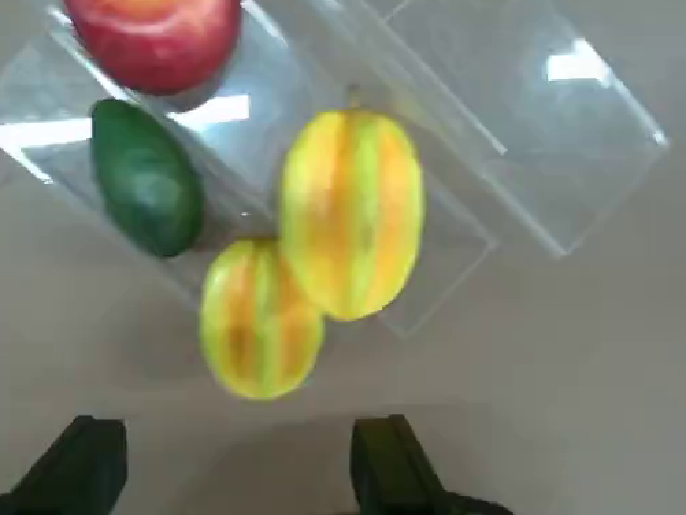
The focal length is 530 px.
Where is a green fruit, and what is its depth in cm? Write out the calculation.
Pixel: (147, 177)
Opposite edges: (94, 105), (188, 246)
Size in the image = sqrt((188 - 94)**2 + (246 - 105)**2) = 169 px
Real size ~ 9.6 cm
Depth = focal length * real size / size in the image = 530 * 9.6 / 169 = 30.1 cm
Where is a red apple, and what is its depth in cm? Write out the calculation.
Pixel: (149, 6)
Opposite edges: (67, 10), (240, 10)
Size in the image = 240 - 67 = 173 px
Real size ~ 6.9 cm
Depth = focal length * real size / size in the image = 530 * 6.9 / 173 = 21.1 cm
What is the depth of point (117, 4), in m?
0.204
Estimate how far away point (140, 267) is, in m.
0.383
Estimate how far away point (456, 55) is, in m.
0.382
